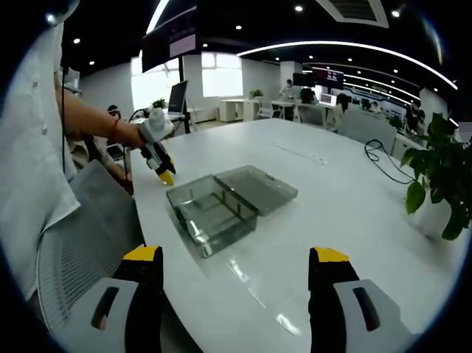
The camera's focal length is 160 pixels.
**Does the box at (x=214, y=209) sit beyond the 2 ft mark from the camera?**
No

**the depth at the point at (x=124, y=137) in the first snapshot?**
The camera is 1.0 ft from the point at (x=124, y=137) in the first snapshot.

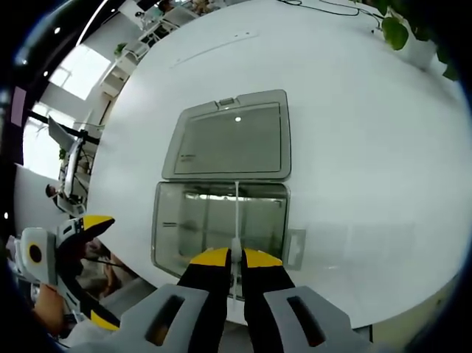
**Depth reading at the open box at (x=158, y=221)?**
Close to 0.6 ft.

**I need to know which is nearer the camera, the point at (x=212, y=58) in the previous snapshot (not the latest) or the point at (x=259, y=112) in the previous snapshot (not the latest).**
The point at (x=259, y=112) in the previous snapshot (not the latest) is in front.

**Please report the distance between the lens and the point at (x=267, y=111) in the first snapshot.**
About 11.4 ft.

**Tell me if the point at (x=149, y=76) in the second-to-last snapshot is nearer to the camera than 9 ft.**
No

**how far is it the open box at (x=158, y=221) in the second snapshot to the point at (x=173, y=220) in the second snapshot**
~0.1 ft

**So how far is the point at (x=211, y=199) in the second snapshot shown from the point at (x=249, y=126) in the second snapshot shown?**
About 0.3 ft, straight-line.

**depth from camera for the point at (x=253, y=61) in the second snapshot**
0.8 ft.

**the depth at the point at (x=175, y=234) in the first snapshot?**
Around 0.9 ft.

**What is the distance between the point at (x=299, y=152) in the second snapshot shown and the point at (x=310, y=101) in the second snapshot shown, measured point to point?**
0.3 ft or so.

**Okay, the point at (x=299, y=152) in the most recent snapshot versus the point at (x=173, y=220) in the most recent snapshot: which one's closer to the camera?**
The point at (x=299, y=152) in the most recent snapshot is closer.

